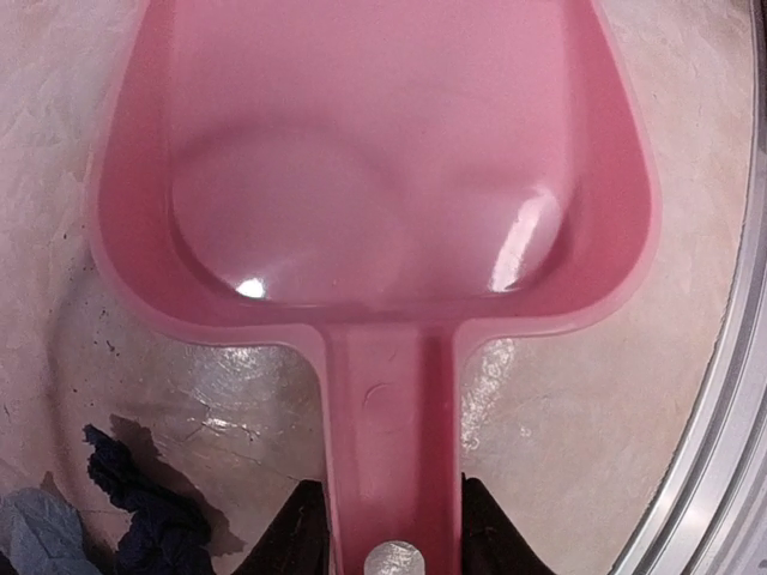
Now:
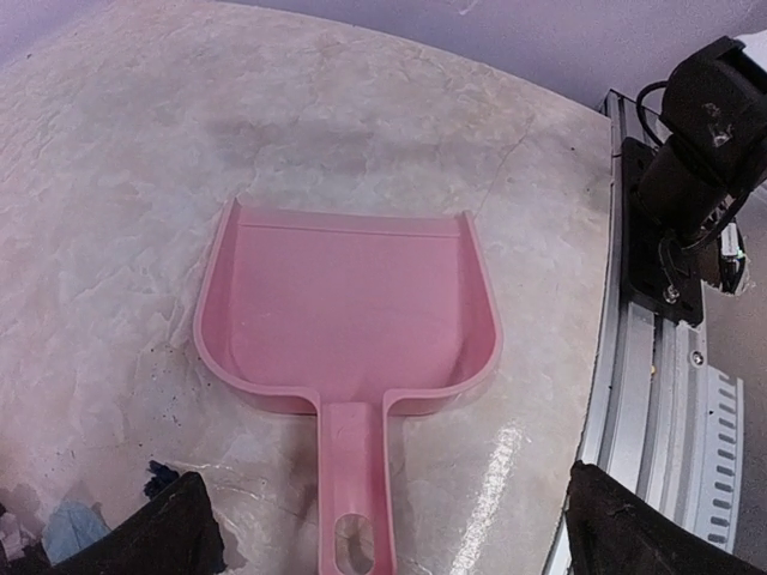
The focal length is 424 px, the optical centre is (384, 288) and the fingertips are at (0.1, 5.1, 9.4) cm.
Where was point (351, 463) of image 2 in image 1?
[386, 450]
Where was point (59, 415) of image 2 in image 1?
out of view
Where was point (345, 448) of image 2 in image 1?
[377, 426]
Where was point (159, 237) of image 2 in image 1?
[68, 53]
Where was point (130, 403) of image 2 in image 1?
[50, 327]
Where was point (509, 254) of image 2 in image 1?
[635, 43]
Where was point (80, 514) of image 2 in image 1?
[31, 499]
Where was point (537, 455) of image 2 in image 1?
[659, 378]
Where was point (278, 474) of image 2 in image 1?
[272, 426]
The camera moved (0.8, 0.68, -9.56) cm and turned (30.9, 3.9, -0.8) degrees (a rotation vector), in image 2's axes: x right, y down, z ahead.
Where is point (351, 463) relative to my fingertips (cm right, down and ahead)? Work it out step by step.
Match in image 1: (386, 450)
Lens distortion: small
Corrected for the turn = (386, 450) rotated by (-30.9, -3.9, 0.8) degrees = (344, 828)
Shift in y = 828 - 463 = 365 px
Pixels from centre = 828 - 288 = 540 px
Depth = (focal length * move down - pixels from centre * move ahead) / shift = (424 * 0.68 - 540 * (-9.56)) / 365 = (288.32 - (-5162.4)) / 365 = 5450.72 / 365 = 14.9 cm
Right of the camera ≈ -1.3 cm
Down from the camera ≈ 6.6 cm
From the fingertips = (right, down, depth) - fingertips = (-1.3, 6.6, 14.9) - (0.1, 5.1, 9.4) = (-1.4, 1.5, 5.5) cm
Between the fingers? no
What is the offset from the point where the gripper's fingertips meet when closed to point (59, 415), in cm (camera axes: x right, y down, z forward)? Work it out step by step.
Match in image 1: out of view, so can't triangulate
Depth ≈ 16.2 cm
Right of the camera ≈ -16.3 cm
Down from the camera ≈ 6.4 cm
From the fingertips = (right, down, depth) - fingertips = (-16.3, 6.4, 16.2) - (0.1, 5.1, 9.4) = (-16.4, 1.3, 6.8) cm
Between the fingers? no
